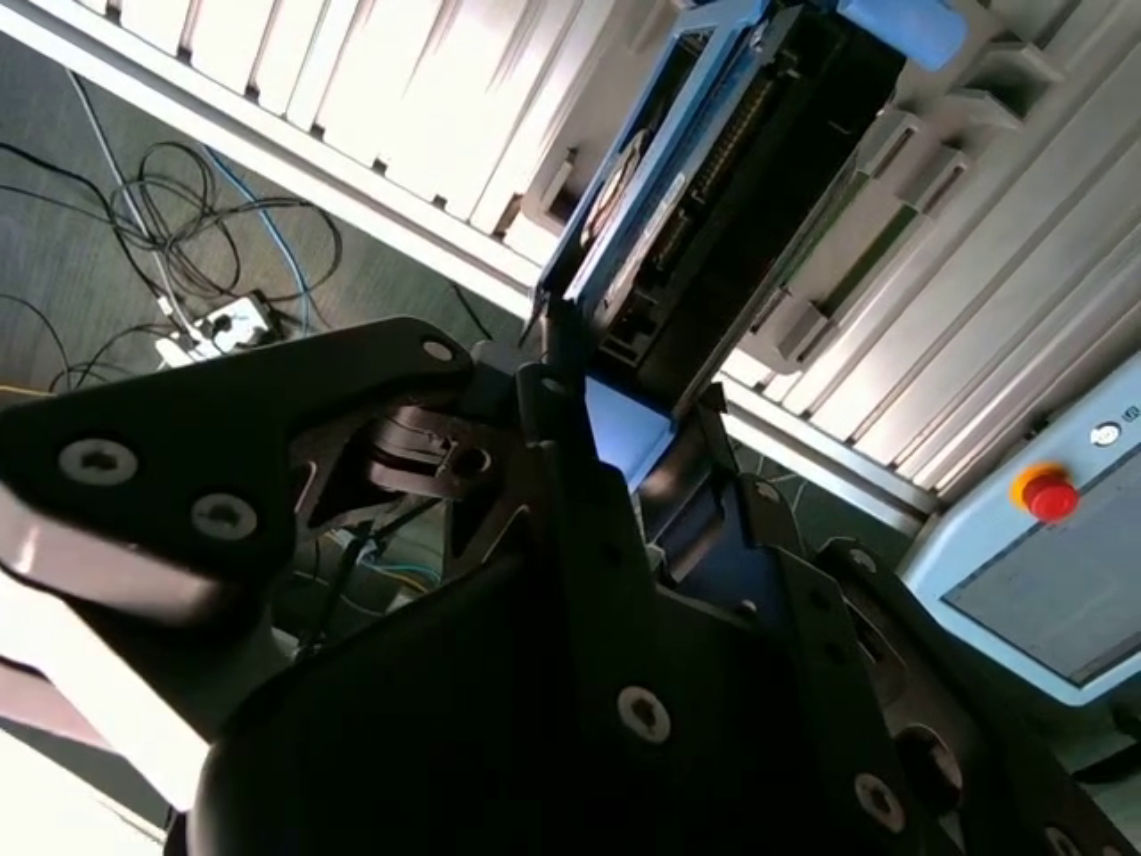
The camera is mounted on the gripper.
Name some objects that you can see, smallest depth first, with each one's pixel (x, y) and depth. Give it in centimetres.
- black cable: [177, 214]; 127.3 cm
- white power strip: [245, 321]; 133.9 cm
- black cable: [90, 370]; 143.2 cm

